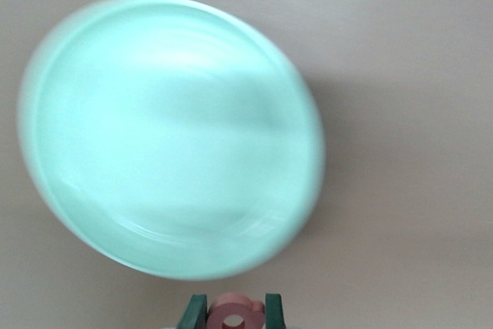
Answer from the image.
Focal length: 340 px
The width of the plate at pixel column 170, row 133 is 8.7 inches.
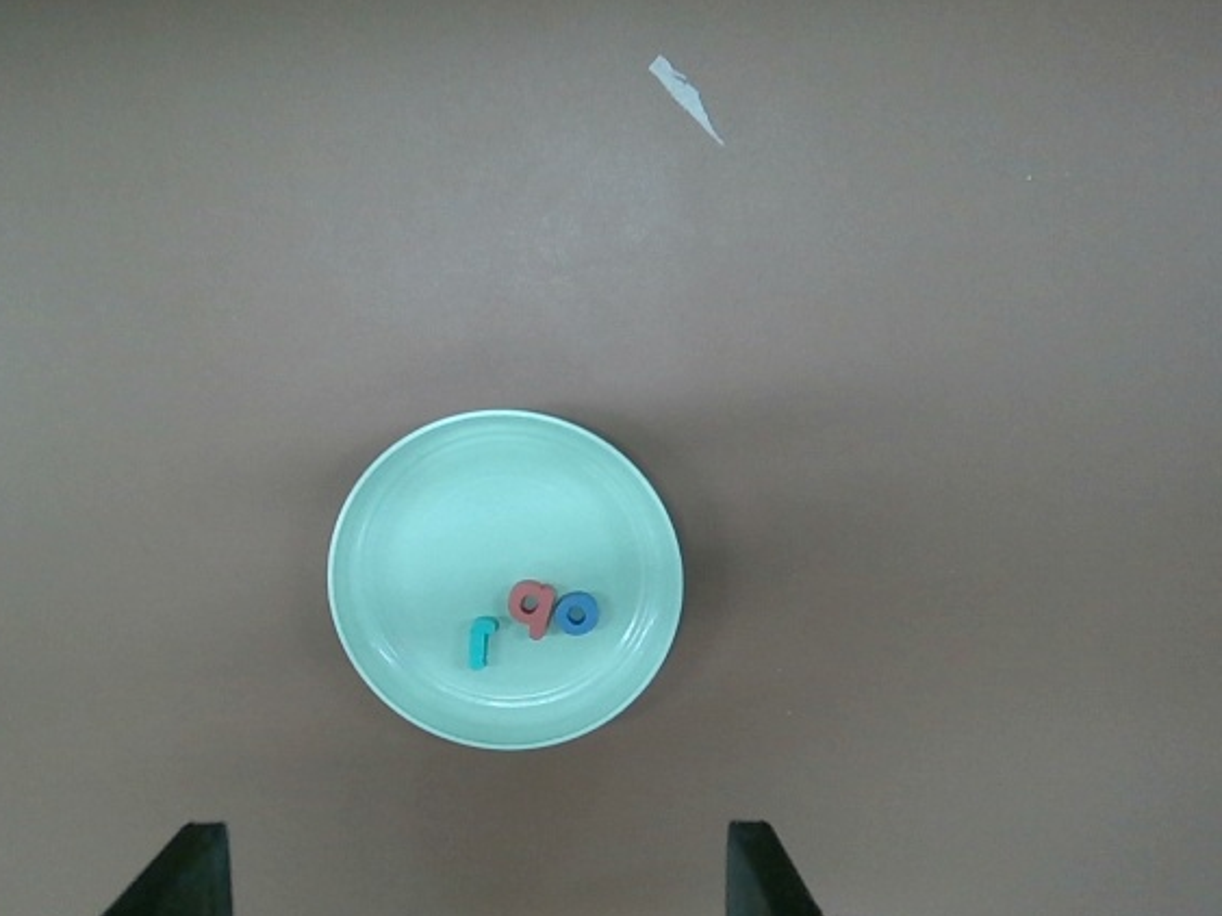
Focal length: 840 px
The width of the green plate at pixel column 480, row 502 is 7.8 inches.
